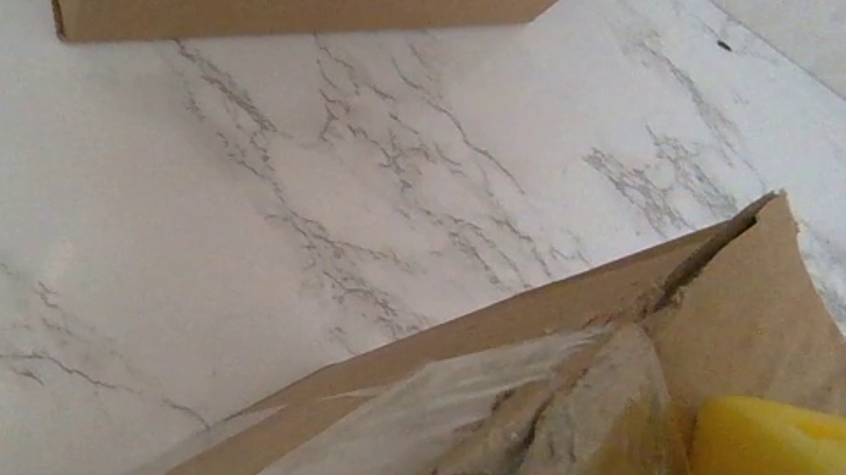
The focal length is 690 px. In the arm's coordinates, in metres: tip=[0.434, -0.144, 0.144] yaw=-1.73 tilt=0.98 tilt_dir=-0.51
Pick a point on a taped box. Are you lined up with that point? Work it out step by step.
Taped box: pixel (481, 474)
Going straight down, the gripper lands at: (338, 422)
Gap right in the image ≈ 0.002 m
Gap up in the image ≈ -0.008 m
Image right, in the arm's axes = (cos(yaw), sin(yaw)) = (cos(-1.73), sin(-1.73)) = (-0.159, -0.987)
Image up, in the arm's axes = (-sin(yaw), cos(yaw)) = (0.987, -0.159)
Move = gap right · image right + gap up · image up = 0.002 · (-0.159, -0.987) + (-0.008) · (0.987, -0.159) = (-0.008, -0.001) m
Target = tip + move = (0.434, -0.144) + (-0.008, -0.001) = (0.426, -0.145) m
Length of the move = √((-0.008)² + (-0.001)²) = 0.008 m
Lined up (within 0.02 m)? 0.008 < 0.02, so yes
